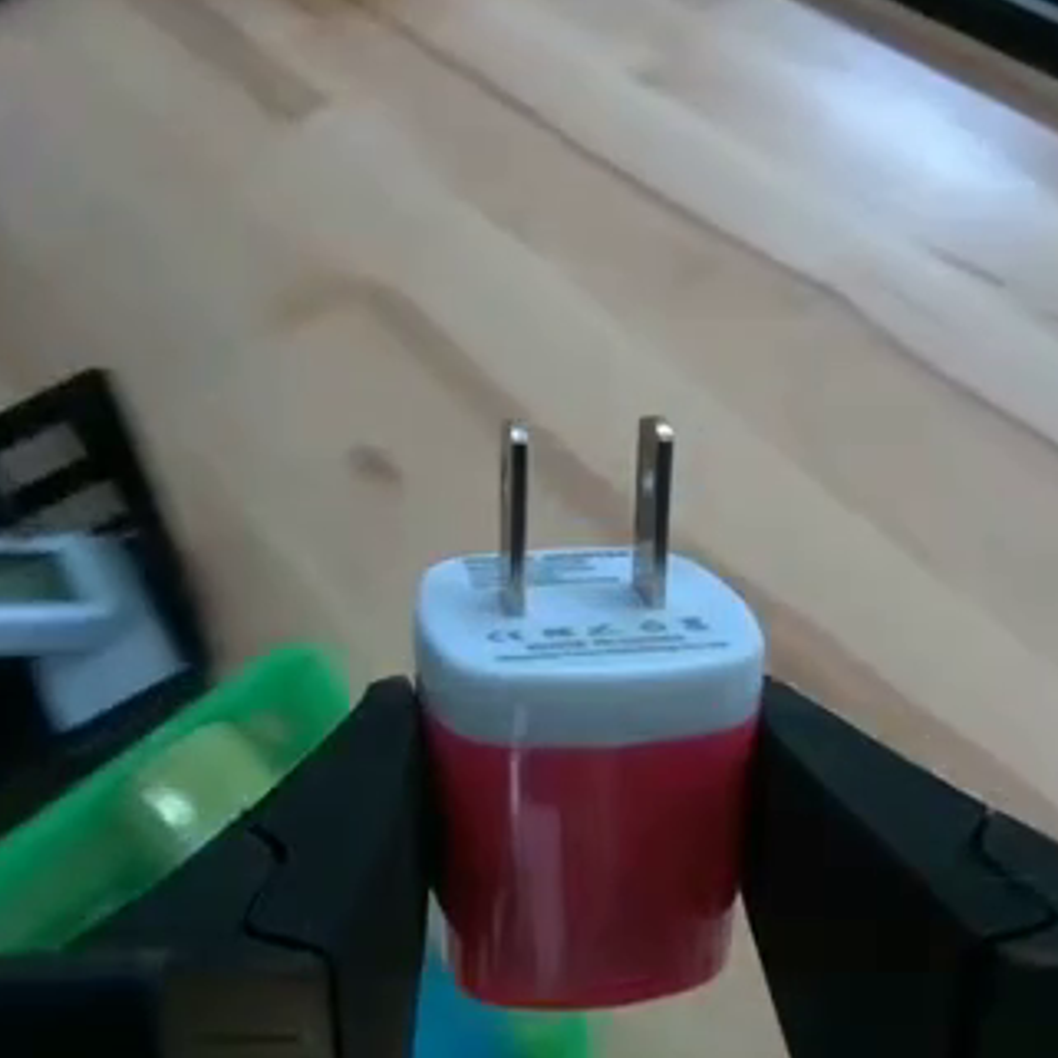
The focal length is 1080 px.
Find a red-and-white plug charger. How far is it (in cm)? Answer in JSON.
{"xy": [591, 644], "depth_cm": 9.0}
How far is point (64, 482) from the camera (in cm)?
32.1
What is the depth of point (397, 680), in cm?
10.6
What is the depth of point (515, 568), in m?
0.098
